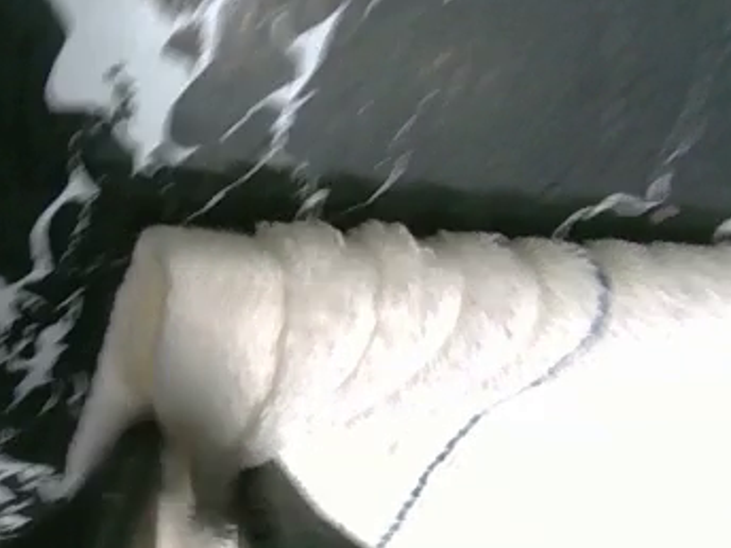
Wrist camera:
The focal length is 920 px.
| sensor-to-point (610,300) distance | 16.0 cm |
| point (264,49) distance from lens | 10.9 cm |
| which farther point (336,315) vs point (721,292) | point (721,292) |
| lens-to-point (392,468) distance | 15.4 cm |
